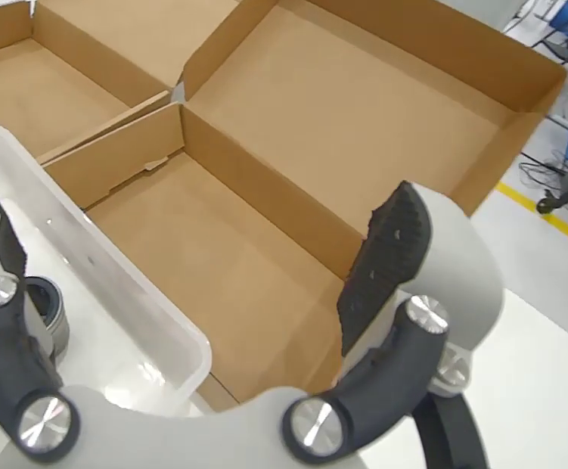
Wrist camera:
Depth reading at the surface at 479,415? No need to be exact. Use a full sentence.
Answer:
The surface at 479,415 lies at roughly 412 mm from the camera.
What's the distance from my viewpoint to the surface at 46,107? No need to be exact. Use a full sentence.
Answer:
The depth at the surface at 46,107 is 417 mm.
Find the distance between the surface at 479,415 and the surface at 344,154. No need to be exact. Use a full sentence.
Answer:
Measured in 3D, the distance from the surface at 479,415 to the surface at 344,154 is 287 mm.
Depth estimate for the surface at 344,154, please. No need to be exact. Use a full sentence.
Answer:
The camera sees the surface at 344,154 at a depth of 396 mm.
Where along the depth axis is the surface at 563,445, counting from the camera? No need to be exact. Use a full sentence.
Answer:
Looking through the camera, the surface at 563,445 is about 431 mm away.
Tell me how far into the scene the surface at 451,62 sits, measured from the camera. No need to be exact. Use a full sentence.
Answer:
The depth at the surface at 451,62 is 391 mm.
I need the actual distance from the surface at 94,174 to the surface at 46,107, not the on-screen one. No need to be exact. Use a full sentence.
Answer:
The distance of the surface at 94,174 from the surface at 46,107 is about 172 mm.
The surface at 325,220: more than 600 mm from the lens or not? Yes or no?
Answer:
No
